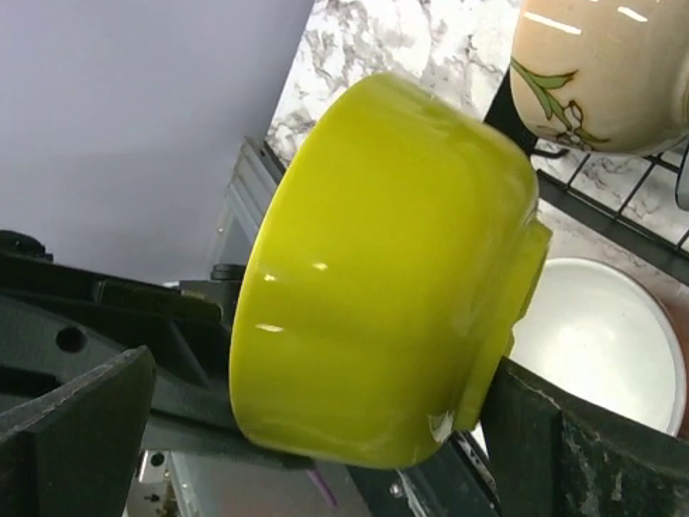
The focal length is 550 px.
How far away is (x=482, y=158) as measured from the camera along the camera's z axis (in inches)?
4.70

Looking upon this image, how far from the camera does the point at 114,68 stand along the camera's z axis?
60.7cm

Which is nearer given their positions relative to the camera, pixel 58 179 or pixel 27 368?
pixel 27 368

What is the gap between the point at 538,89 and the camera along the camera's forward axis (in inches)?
9.38

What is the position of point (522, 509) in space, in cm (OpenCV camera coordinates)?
(3.6, 5.1, 11.0)

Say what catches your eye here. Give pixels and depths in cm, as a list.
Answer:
- yellow-green bowl [385,272]: 11.0 cm
- beige-patterned bowl [624,47]: 20.8 cm

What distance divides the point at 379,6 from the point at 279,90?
22.3cm

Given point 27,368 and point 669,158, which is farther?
point 669,158

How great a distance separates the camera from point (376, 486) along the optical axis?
483mm

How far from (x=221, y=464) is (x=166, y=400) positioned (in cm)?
66.2

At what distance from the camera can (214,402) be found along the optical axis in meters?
0.16

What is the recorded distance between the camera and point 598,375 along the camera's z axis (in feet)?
1.06

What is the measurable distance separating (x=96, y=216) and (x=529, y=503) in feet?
2.31

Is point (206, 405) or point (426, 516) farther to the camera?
point (426, 516)

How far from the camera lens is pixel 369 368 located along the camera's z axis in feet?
0.38

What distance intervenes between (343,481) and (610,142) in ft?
1.33

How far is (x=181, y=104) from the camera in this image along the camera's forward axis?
2.177 feet

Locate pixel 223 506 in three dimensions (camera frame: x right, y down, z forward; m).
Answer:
(-0.172, 0.351, 0.757)
